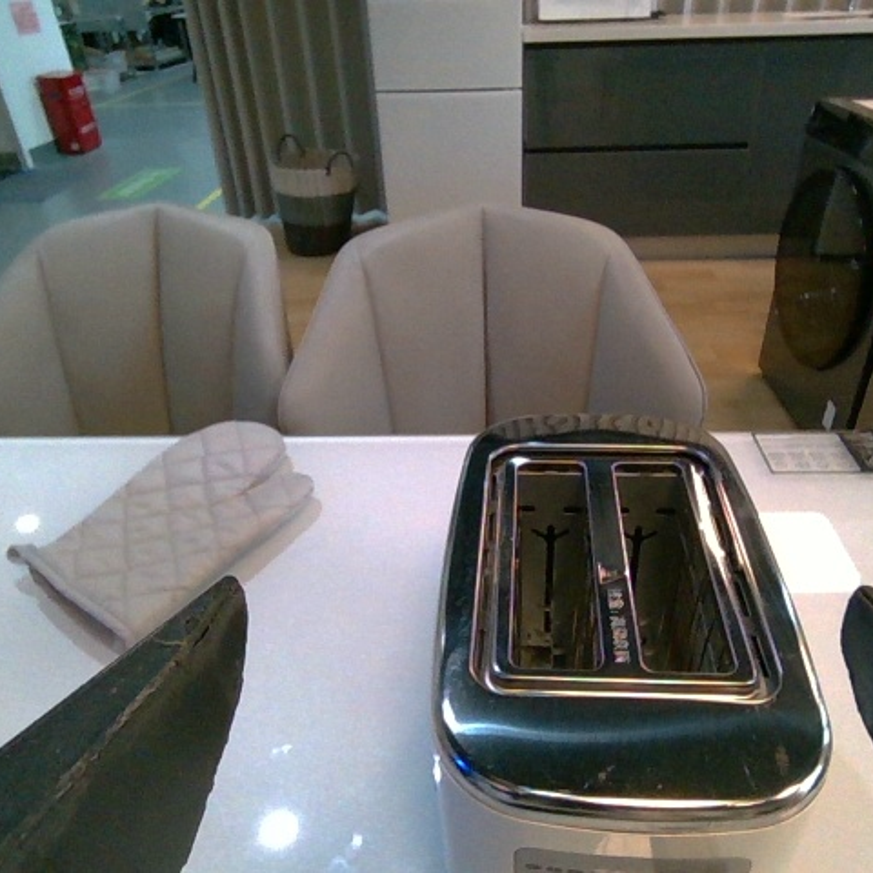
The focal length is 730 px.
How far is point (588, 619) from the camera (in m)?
0.33
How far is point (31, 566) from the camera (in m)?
0.55
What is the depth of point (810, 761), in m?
0.25
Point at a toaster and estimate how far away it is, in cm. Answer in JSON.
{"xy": [630, 730], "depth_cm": 25.5}
